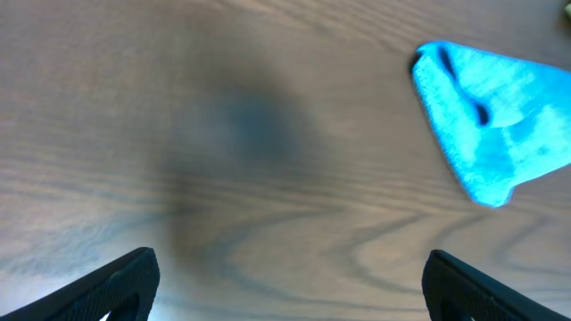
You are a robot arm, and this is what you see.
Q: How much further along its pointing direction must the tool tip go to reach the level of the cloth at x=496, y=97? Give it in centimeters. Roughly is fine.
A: 28 centimeters
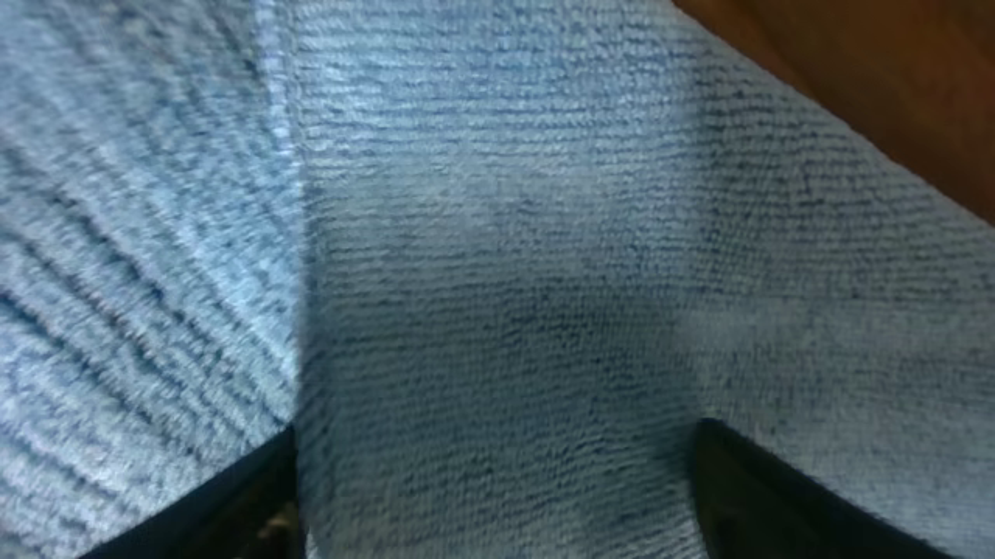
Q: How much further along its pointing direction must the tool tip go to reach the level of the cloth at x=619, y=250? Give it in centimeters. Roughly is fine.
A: 1 centimeter
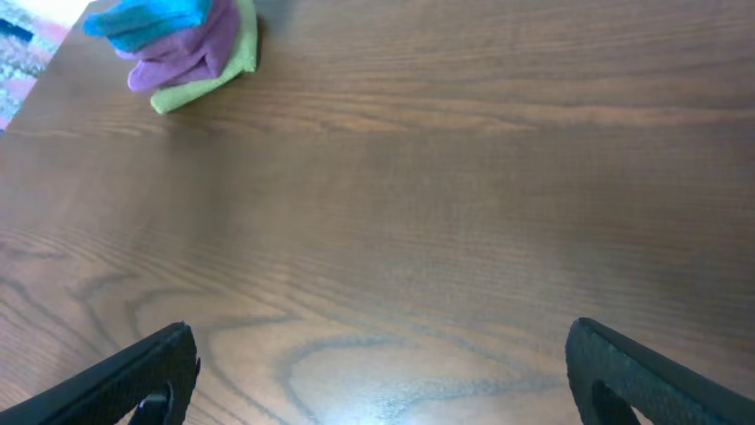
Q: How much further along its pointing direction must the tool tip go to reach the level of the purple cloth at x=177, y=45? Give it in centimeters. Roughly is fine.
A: 38 centimeters
